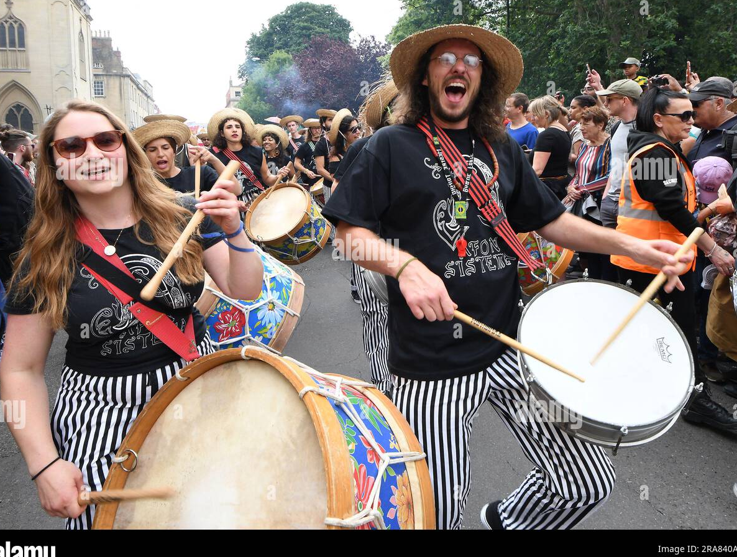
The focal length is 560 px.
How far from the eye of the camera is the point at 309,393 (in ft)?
5.17

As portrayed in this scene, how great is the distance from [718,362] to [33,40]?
5002 cm

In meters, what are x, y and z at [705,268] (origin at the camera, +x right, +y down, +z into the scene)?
(2.75, -0.08, 4.63)

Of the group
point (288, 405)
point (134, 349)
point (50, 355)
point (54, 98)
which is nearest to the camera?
point (288, 405)

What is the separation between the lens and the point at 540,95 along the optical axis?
1928 cm

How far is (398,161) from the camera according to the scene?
2.08m

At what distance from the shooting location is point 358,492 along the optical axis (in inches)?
58.8

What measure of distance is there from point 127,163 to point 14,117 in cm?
4930

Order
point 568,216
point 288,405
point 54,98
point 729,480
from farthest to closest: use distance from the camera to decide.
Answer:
point 54,98 > point 729,480 > point 568,216 > point 288,405

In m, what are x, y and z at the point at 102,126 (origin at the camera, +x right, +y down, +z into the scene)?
(-0.97, -0.55, 2.05)

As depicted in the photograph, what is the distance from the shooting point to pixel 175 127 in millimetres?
4549

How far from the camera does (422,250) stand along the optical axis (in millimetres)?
2074

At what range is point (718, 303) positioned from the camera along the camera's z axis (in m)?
4.36

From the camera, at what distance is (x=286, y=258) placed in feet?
18.8

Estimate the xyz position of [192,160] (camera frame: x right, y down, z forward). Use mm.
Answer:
(-1533, -1033, 4920)

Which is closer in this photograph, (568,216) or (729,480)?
(568,216)

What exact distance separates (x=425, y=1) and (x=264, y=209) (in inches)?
762

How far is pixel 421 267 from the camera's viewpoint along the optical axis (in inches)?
72.1

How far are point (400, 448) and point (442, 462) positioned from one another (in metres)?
0.37

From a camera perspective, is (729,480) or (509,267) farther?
(729,480)

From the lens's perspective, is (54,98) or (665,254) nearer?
(665,254)

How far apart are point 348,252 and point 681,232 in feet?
8.16

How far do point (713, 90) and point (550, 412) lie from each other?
3.95 metres
